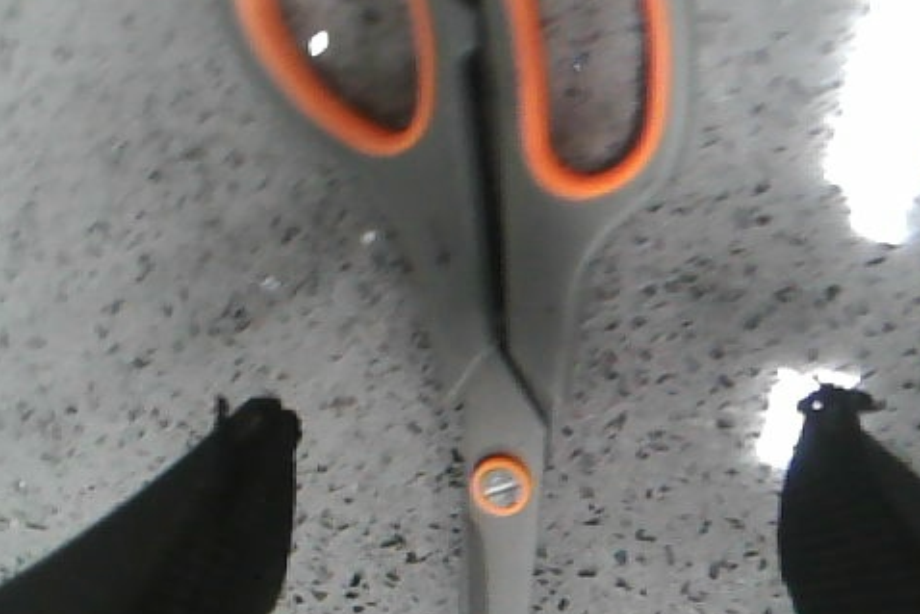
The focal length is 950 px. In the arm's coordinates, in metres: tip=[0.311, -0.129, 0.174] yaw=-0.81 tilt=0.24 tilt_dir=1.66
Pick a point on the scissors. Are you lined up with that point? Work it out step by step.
Scissors: at (497, 222)
Going straight down, the gripper lands at: (588, 338)
Offset right in the image ≈ -0.016 m
Offset up in the image ≈ 0.019 m
Image right, in the arm's axes = (cos(yaw), sin(yaw)) = (cos(-0.81), sin(-0.81)) = (0.689, -0.724)
Image up, in the arm's axes = (-sin(yaw), cos(yaw)) = (0.724, 0.689)
Move = offset right · image right + offset up · image up = -0.016 · (0.689, -0.724) + 0.019 · (0.724, 0.689) = (0.003, 0.025) m
New position = tip + move = (0.311, -0.129) + (0.003, 0.025) = (0.314, -0.104) m
Distance to move = √(0.003² + 0.025²) = 0.025 m
Lined up (within 0.02 m)? 0.025 ≥ 0.02, so no
